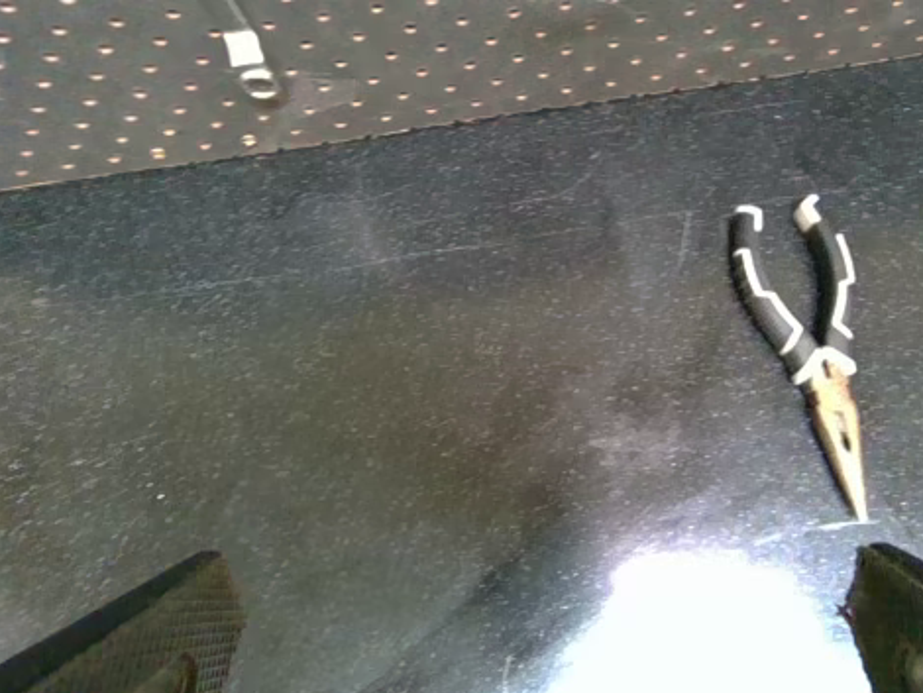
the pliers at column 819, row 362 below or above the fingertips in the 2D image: above
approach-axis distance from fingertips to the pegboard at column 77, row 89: 26 cm
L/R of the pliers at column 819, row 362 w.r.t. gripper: right
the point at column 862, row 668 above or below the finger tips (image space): below
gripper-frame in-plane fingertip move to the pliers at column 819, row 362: 13 cm right and 7 cm down
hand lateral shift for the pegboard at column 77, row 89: 24 cm left
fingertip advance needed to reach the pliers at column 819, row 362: 21 cm
